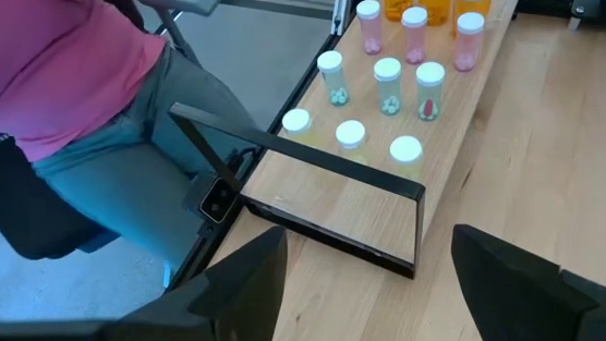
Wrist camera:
For the bottles to reach the strip, which depth direction relative to the camera is needed: farther or closer?
[A] farther
[B] closer
Answer: [B] closer
down or up in the image to bring the gripper closer to the bottles?
[A] up
[B] down
Answer: [A] up
Would the bottles need to move right or left in this photo to end up aligned with the gripper?
[A] left
[B] right
Answer: [A] left
